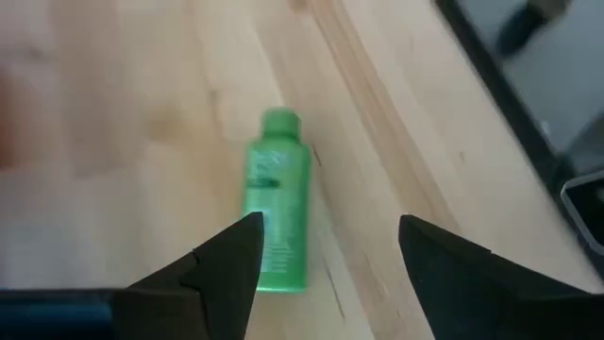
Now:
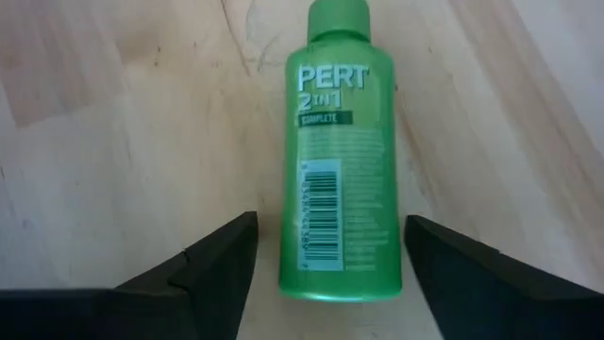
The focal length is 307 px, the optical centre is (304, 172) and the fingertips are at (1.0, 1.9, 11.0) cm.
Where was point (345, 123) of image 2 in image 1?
[277, 187]
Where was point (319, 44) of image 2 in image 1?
[267, 139]
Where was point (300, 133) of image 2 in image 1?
[250, 191]
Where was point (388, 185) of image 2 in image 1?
[299, 224]
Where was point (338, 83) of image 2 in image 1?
[275, 163]
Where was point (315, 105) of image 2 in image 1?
[261, 175]
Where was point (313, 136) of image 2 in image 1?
[258, 194]
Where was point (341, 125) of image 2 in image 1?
[274, 188]
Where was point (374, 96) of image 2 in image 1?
[295, 172]
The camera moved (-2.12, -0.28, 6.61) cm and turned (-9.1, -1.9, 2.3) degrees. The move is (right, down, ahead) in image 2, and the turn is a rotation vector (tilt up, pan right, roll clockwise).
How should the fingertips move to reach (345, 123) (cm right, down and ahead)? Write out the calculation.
Same point in image 1: (277, 187)
Lens distortion: small
Corrected for the turn = (277, 187) rotated by (9.1, 1.9, -2.3) degrees = (287, 139)
Shift in x = 287 - 345 = -58 px
Pixels from centre = 287 - 304 = -17 px
Depth = (focal length · move right - pixels from centre · move ahead) / shift = (307 · (-2.12) - (-17) · 6.61) / (-58) = (-650.84 - (-112.37)) / (-58) = -538.47 / (-58) = 9.3 cm
Right of the camera = (x - centre x) · depth / focal length = (345 - 304) · 9.3 / 307 = 1.2 cm
Down from the camera = (y - centre y) · depth / focal length = (123 - 172) · 9.3 / 307 = -1.5 cm
From the fingertips = (right, down, depth) - fingertips = (1.2, -1.5, 9.3) - (1.0, 1.9, 11.0) = (0.2, -3.4, -1.7) cm
Would the fingertips close on that exact spot? no
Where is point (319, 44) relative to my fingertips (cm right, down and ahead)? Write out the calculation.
Same point in image 1: (267, 139)
Lens distortion: small
Corrected for the turn = (267, 139) rotated by (9.1, 1.9, -2.3) degrees = (274, 90)
Shift in y = 90 - 44 = 46 px
Pixels from centre = 90 - 172 = -82 px
Depth = (focal length · move down - pixels from centre · move ahead) / shift = (307 · (-0.28) - (-82) · 6.61) / 46 = (-85.96 - (-542.02)) / 46 = 456.06 / 46 = 9.9 cm
Right of the camera = (x - centre x) · depth / focal length = (319 - 304) · 9.9 / 307 = 0.5 cm
Down from the camera = (y - centre y) · depth / focal length = (44 - 172) · 9.9 / 307 = -4.1 cm
From the fingertips = (right, down, depth) - fingertips = (0.5, -4.1, 9.9) - (1.0, 1.9, 11.0) = (-0.5, -6.0, -1.1) cm
Would the fingertips close on that exact spot? no
